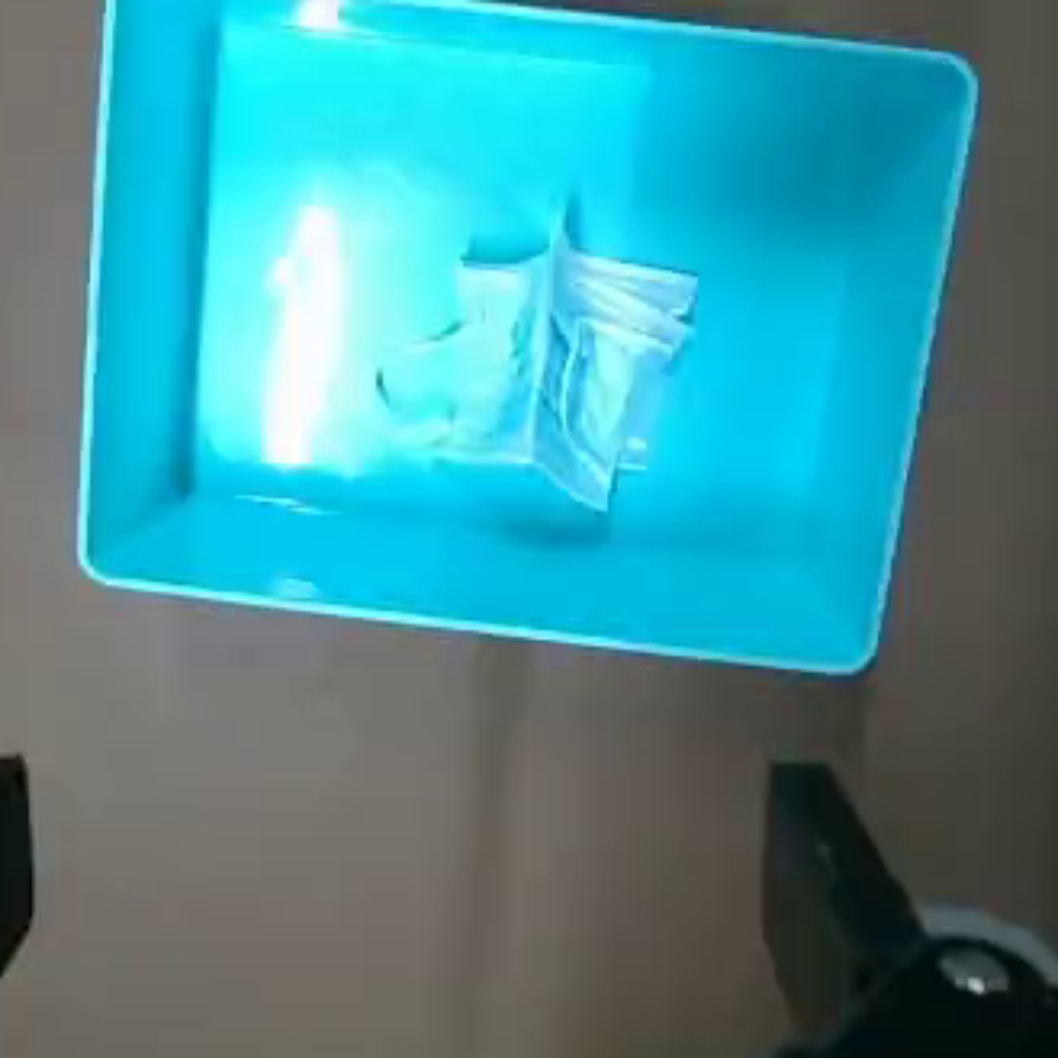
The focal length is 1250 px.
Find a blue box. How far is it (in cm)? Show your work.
Pixel: (467, 590)
Edges: (92, 277), (926, 368)
Size in the image = sqrt((926 - 92)**2 + (368 - 277)**2) = 839 px
Physical size ~ 32.8 cm
Depth = focal length * physical size / size in the image = 1250 * 32.8 / 839 = 48.9 cm
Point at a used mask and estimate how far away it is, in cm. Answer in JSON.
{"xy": [548, 377], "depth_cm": 57.5}
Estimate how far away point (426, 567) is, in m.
0.55
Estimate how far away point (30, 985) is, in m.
0.65
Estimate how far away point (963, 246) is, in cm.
56.2
